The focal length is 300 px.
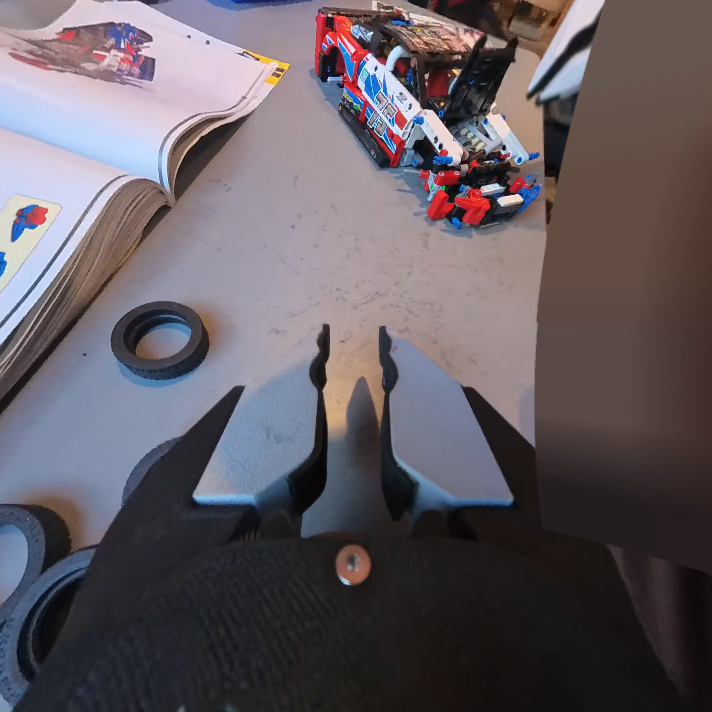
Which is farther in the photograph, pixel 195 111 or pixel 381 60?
pixel 381 60

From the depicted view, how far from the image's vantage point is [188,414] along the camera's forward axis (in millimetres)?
154

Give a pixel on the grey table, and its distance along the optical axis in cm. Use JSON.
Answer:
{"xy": [293, 246], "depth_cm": 21.8}

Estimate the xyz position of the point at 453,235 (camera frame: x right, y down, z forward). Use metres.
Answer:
(0.085, -0.105, 0.259)

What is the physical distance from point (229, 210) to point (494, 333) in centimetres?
21.6

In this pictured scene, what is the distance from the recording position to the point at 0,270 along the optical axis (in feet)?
0.471

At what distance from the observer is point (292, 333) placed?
18.6cm

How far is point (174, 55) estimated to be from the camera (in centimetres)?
30.1

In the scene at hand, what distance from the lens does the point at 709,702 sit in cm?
14.0

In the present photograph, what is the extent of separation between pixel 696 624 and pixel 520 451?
20.1 cm

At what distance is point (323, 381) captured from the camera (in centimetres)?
11.4

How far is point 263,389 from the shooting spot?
0.304ft

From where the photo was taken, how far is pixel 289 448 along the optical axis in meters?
0.074

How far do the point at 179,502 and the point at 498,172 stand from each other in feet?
1.045

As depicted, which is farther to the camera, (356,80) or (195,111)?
(356,80)

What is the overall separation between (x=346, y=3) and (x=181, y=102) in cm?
41.6

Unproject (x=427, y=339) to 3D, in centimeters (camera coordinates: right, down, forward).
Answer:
(4.9, -1.1, 20.4)

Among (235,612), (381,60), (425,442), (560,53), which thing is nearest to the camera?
(235,612)
